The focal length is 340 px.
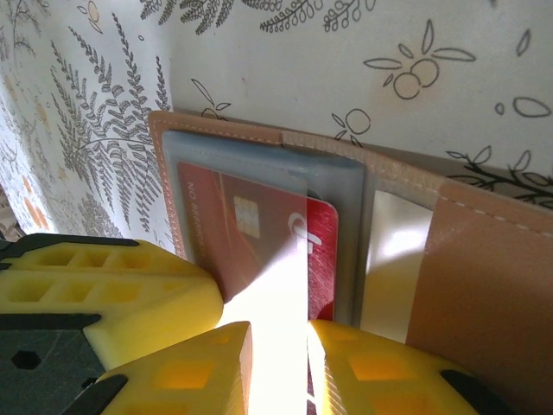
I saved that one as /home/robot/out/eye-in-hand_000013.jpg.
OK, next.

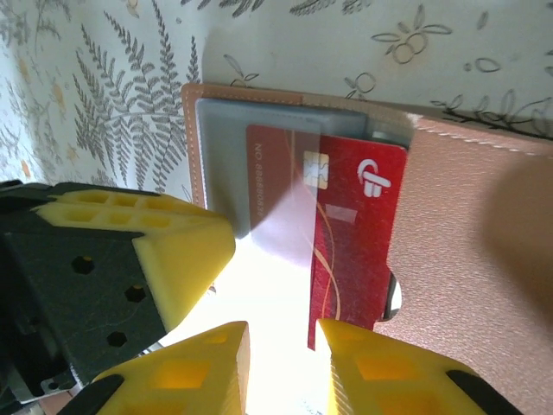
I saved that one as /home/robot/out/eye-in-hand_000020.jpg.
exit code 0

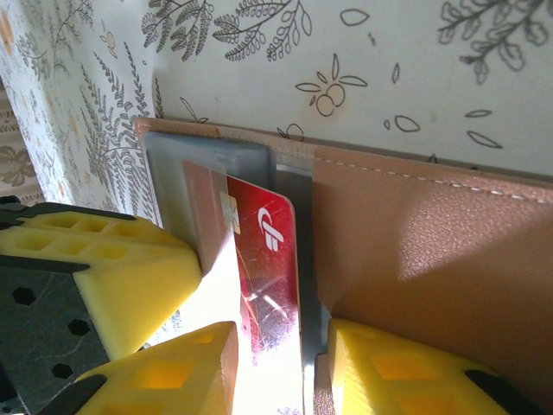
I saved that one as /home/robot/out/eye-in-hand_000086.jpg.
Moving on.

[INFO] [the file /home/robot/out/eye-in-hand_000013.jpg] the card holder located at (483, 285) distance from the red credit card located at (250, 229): 2.2 inches
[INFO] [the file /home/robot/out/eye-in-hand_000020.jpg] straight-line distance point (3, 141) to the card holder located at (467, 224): 18.5 inches
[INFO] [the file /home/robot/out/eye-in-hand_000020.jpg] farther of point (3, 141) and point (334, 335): point (3, 141)
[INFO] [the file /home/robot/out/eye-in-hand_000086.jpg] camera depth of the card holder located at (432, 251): 2.6 inches
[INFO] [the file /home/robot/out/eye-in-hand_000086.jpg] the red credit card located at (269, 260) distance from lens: 3.6 inches
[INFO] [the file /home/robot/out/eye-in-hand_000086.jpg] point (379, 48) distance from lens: 2.5 inches
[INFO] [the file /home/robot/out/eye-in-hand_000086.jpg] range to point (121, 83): 6.4 inches
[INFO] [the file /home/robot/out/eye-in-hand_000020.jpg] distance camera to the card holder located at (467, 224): 3.5 inches
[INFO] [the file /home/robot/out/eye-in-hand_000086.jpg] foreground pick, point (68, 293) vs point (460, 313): point (460, 313)
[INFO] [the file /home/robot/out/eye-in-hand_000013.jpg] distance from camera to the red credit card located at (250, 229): 3.6 inches
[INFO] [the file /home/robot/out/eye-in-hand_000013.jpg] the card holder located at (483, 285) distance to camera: 2.3 inches
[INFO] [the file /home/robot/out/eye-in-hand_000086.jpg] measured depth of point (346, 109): 2.9 inches
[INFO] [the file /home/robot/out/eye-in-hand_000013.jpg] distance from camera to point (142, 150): 5.8 inches
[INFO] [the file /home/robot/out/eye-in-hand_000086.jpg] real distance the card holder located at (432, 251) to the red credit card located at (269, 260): 1.6 inches
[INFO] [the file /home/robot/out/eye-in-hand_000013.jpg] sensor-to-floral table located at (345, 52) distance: 2.7 inches
